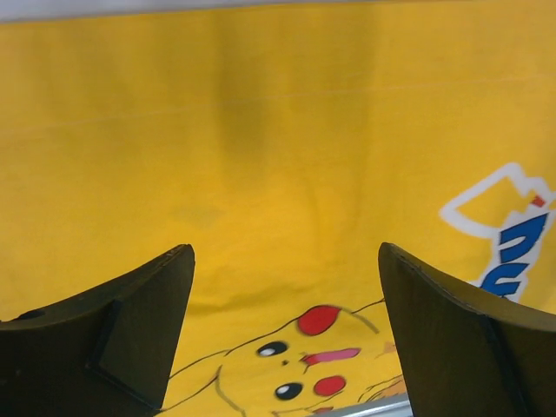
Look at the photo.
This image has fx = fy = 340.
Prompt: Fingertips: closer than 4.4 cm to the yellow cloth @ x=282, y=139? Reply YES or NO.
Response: NO.

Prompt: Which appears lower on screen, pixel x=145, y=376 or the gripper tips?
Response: Pixel x=145, y=376.

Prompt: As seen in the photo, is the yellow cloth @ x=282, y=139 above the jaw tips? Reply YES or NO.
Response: YES.

